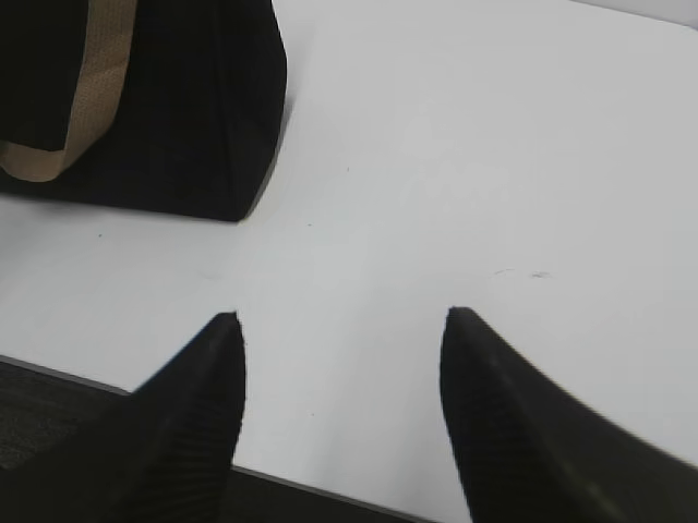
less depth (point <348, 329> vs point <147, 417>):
point <147, 417>
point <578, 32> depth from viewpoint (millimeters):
595
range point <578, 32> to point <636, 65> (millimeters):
73
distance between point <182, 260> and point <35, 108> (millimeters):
136
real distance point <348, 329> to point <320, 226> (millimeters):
90
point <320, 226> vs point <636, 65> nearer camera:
point <320, 226>
